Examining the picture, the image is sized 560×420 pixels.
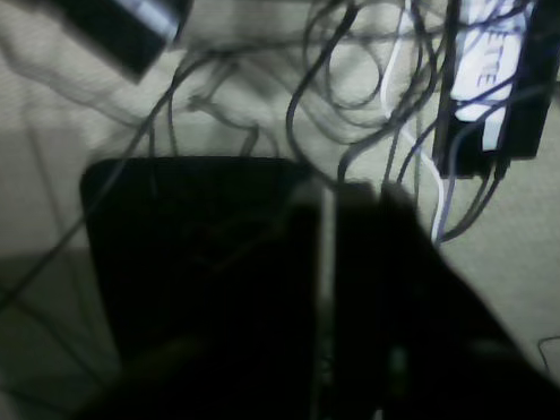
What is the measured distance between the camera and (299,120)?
1.823 feet

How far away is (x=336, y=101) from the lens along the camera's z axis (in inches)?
21.41

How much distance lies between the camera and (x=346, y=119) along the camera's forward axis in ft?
1.810

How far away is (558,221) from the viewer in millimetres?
617

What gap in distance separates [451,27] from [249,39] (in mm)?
166

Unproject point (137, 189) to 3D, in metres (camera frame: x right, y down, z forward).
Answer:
(-0.132, -0.018, 0.608)

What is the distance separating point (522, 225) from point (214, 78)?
1.120 ft

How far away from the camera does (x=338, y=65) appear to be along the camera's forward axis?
0.527 metres

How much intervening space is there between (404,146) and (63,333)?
0.433 m

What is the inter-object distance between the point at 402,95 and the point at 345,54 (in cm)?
6.0

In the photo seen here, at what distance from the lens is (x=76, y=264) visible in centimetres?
66.0

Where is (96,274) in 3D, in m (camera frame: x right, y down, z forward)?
(-0.188, 0.069, 0.665)

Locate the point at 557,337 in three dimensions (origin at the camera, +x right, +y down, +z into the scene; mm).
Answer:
(330, 152, 690)

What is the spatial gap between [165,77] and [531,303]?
1.494 feet

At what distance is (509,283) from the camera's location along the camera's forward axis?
25.89 inches

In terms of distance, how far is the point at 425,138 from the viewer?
1.824ft

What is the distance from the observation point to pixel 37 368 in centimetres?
74.7
